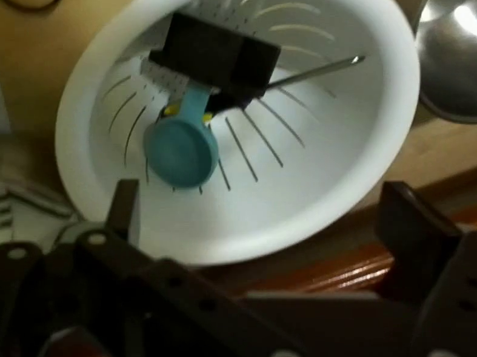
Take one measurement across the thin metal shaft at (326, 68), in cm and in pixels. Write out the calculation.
Actual size ≈ 8.1 cm
Endpoints: (266, 87), (365, 57)
Apparent size = √((365 − 266)² + (87 − 57)²) = 103 px
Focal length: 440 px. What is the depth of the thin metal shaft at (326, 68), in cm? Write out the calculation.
Distance from the camera = focal length × actual size / apparent size = 440 × 8.1 / 103 = 34.6 cm
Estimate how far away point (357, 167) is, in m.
0.376
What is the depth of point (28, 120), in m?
0.448
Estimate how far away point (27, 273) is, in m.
0.100
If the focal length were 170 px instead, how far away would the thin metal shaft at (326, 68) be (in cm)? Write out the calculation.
Distance from the camera = focal length × actual size / apparent size = 170 × 8.1 / 103 = 13.4 cm
